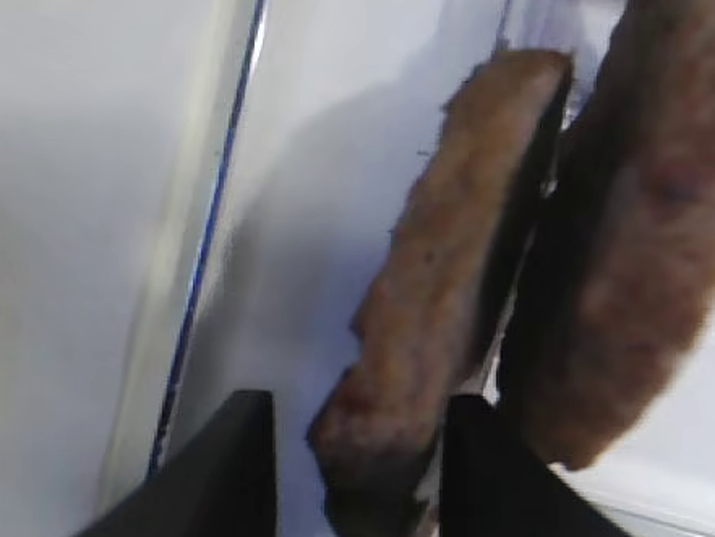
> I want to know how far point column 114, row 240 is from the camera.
about 202mm
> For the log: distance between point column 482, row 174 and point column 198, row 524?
about 59mm
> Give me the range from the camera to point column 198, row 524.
about 80mm
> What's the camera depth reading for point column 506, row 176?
about 110mm
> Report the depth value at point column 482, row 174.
about 109mm
